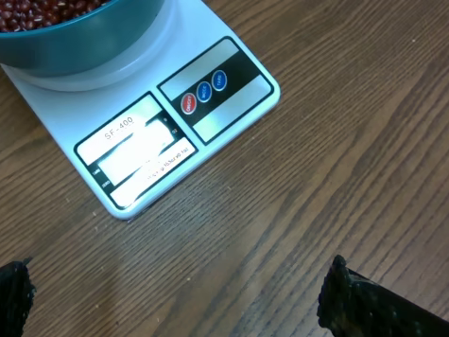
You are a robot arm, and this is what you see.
For the arm to point straight at the scale at (251, 105), its up/down shift in the gripper's own frame is 1.8 cm up.
Viewed through the wrist-mounted camera, the bowl at (81, 51) is displaced vertically from the gripper's boresight by 5.7 cm up.
The camera sees the scale at (251, 105) at a depth of 22.0 cm.
Measured against the claw, the bowl at (81, 51) lies left.
The along-axis distance from the fingertips to the bowl at (81, 51) works out to 11.0 cm.
The lateral correction needed for the scale at (251, 105) is to the right.
